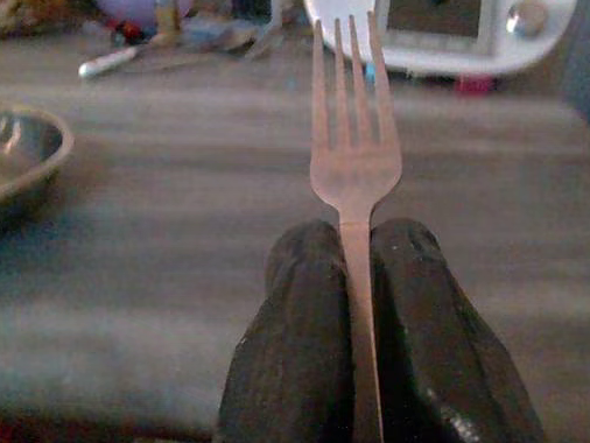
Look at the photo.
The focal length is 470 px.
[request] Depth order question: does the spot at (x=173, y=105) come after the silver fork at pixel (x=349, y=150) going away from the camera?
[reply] Yep
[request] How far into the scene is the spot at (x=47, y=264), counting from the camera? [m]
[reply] Around 0.220 meters.
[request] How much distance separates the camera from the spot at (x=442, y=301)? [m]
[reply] 0.066 meters, roughly.
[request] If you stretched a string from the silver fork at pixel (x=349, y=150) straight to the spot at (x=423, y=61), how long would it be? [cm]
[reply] approx 39.0 centimeters
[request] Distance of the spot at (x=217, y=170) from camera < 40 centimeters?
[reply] Yep
